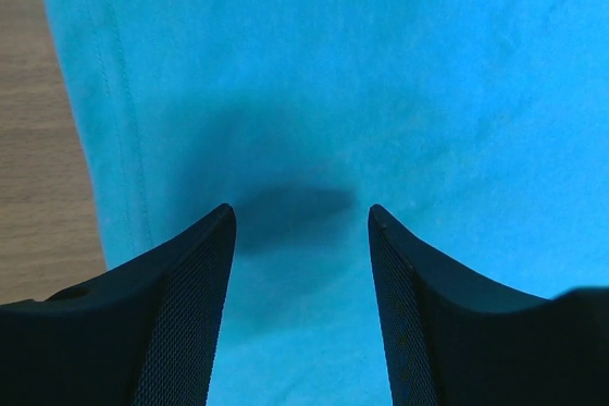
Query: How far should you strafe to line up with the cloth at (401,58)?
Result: Right 1.4 inches.
